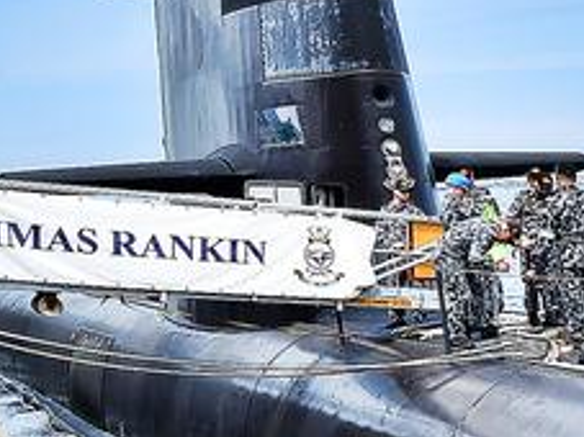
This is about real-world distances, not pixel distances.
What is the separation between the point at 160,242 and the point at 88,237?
0.55 meters

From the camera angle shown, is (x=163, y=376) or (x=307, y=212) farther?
(x=163, y=376)

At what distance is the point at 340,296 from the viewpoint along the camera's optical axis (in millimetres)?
12354

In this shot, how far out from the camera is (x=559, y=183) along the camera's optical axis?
10278 mm

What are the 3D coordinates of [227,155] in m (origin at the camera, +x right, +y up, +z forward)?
(-0.59, 0.58, 14.26)

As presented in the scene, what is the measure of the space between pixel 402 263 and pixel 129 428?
4.97 m

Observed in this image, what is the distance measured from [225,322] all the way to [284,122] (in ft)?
6.91

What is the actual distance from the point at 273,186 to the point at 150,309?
3.58m

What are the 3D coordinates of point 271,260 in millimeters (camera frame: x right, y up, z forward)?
(-162, -342, 12302)

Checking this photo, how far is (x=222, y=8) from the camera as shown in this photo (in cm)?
1427

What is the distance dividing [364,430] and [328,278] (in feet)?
7.56

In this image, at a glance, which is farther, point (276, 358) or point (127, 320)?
point (127, 320)

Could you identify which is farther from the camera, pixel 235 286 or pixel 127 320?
pixel 127 320

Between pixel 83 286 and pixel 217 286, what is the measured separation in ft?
3.41

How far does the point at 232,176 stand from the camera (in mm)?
14048

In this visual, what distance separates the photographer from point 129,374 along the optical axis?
52.6ft

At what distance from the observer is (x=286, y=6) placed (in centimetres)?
1372

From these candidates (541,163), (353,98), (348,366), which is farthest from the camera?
(541,163)

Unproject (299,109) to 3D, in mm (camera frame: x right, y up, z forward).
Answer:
(73, 975, 13650)

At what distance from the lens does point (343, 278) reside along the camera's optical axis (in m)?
12.4

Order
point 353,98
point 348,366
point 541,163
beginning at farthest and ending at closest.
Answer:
1. point 541,163
2. point 353,98
3. point 348,366

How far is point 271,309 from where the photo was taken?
14165 mm

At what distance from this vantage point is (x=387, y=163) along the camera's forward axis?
44.7ft
